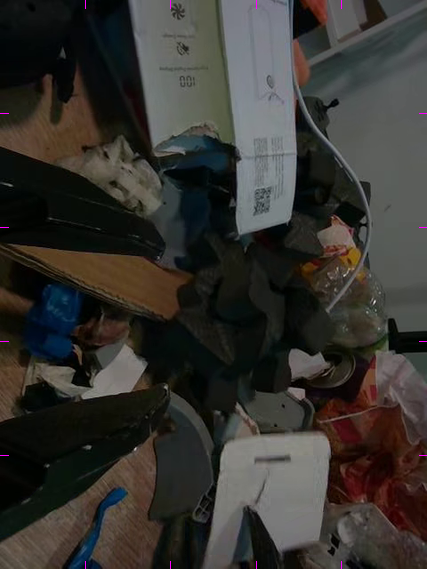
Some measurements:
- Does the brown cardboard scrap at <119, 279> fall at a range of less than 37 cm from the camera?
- yes
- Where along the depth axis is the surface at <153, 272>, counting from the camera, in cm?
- ~22.9 cm
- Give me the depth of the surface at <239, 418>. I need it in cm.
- ~24.5 cm
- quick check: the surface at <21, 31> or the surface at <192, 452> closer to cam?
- the surface at <21, 31>
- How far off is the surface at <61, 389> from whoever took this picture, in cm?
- ~16.6 cm
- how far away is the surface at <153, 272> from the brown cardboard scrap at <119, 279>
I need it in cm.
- ~3.1 cm
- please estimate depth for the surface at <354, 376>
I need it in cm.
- ~38.8 cm
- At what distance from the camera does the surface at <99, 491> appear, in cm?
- ~20.2 cm
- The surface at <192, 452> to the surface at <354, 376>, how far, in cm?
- ~23.0 cm
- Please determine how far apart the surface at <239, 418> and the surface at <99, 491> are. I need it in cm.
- ~9.5 cm
